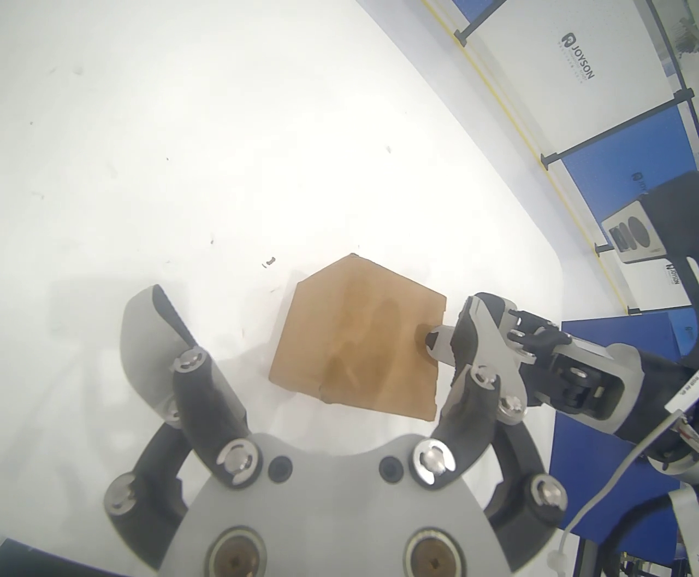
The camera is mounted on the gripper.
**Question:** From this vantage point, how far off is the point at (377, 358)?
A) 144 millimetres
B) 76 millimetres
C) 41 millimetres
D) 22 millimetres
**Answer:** A

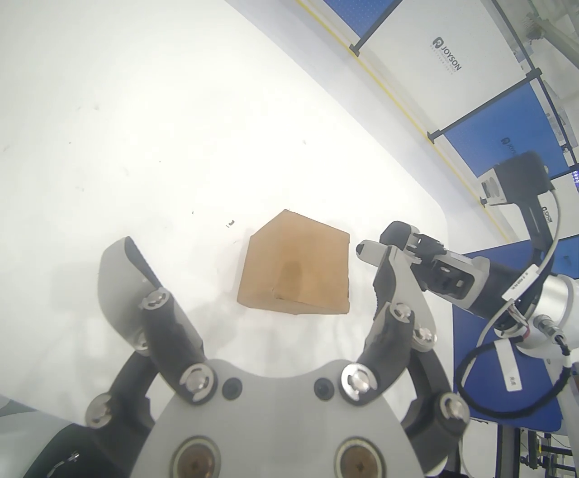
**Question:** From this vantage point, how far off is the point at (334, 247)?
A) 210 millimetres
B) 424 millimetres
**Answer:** A

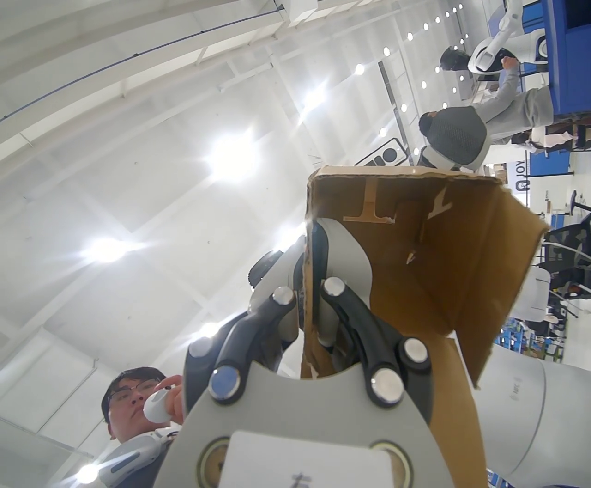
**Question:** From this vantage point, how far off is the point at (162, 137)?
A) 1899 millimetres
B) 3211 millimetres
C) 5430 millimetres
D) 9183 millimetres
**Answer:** B

